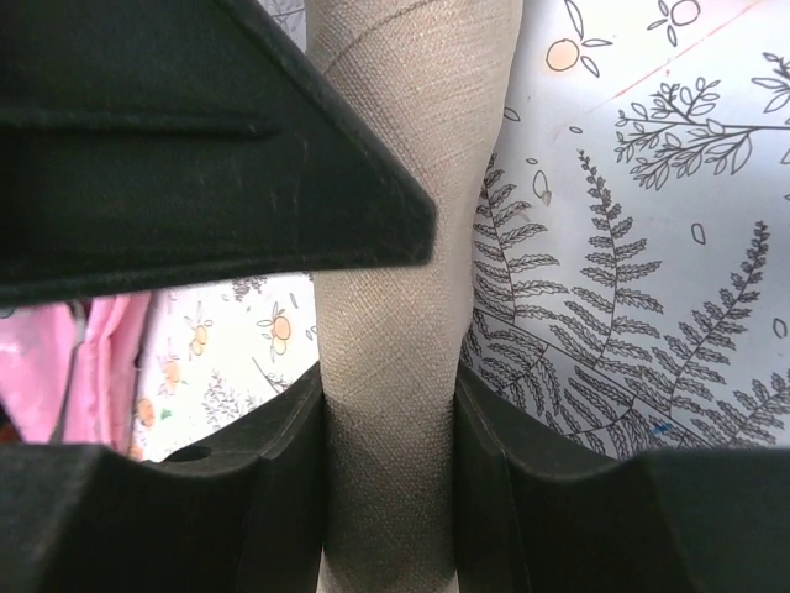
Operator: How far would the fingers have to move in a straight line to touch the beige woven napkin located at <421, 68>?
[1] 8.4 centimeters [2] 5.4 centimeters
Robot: 1
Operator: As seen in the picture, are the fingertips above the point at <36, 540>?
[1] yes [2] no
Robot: 1
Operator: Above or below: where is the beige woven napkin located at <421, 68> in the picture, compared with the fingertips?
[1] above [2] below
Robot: 1
